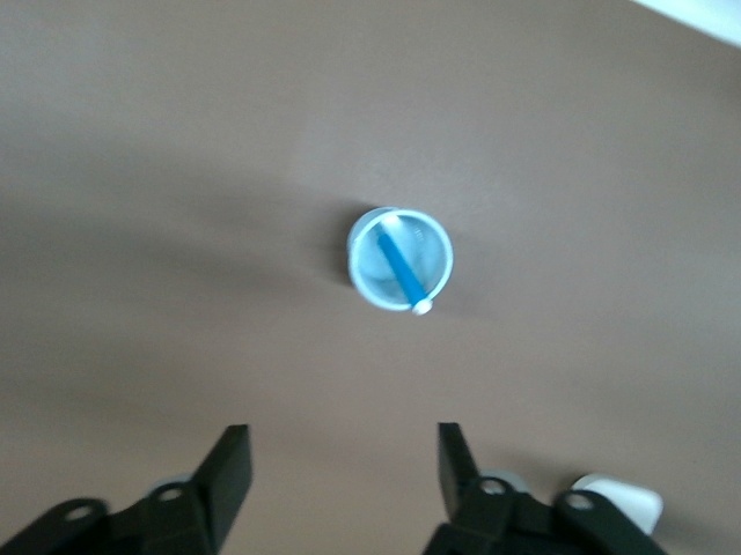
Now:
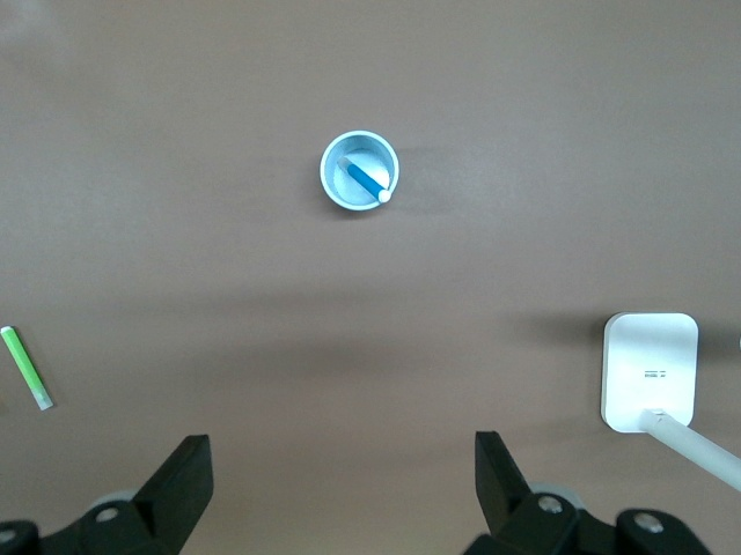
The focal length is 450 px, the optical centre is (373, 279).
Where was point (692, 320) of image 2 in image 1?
[660, 502]
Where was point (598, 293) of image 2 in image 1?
[583, 448]
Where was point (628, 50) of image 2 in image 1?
[714, 214]
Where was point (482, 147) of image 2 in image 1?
[531, 260]
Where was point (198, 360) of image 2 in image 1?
[104, 391]
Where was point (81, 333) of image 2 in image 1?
out of view
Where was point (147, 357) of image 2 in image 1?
[33, 369]
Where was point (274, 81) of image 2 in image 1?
[323, 87]
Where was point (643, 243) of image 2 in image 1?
[645, 412]
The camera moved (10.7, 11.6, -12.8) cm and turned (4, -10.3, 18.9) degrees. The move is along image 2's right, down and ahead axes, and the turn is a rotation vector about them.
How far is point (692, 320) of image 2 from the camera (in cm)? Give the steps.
Same point in image 1: (660, 502)
Lens distortion: small
With the camera's turn undone = (660, 502) rotated by (-4, 10.3, -18.9) degrees = (882, 440)
Parallax in x = 882 - 692 = 190 px
Pixels from centre = 882 - 373 = 509 px
Depth = (focal length * move right - pixels from centre * move ahead) / parallax = (450 * 10.7 - 509 * (-12.8)) / 190 = (4815 - (-6515.2)) / 190 = 11330.2 / 190 = 59.6 cm
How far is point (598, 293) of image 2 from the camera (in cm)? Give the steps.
Same point in image 1: (583, 448)
Lens distortion: small
With the camera's turn undone = (583, 448) rotated by (-4, 10.3, -18.9) degrees = (756, 403)
Parallax in x = 756 - 598 = 158 px
Pixels from centre = 756 - 373 = 383 px
Depth = (focal length * move right - pixels from centre * move ahead) / parallax = (450 * 10.7 - 383 * (-12.8)) / 158 = (4815 - (-4902.4)) / 158 = 9717.4 / 158 = 61.5 cm
